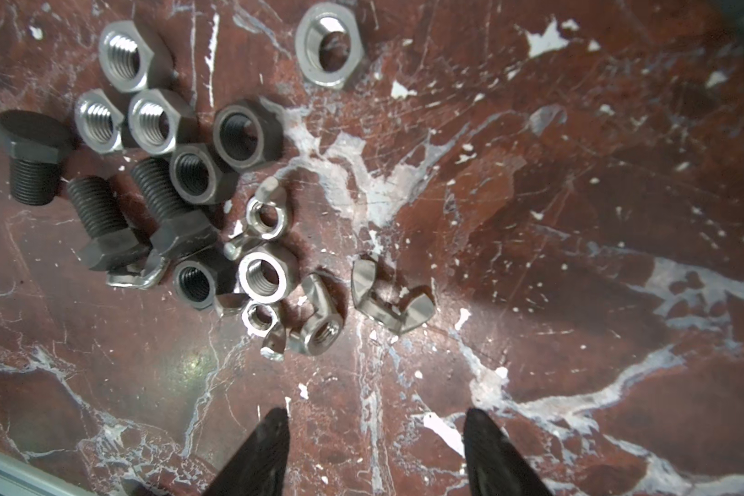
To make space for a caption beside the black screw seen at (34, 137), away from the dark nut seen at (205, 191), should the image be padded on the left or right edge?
Left.
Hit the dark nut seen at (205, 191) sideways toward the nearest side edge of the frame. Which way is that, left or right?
Left.
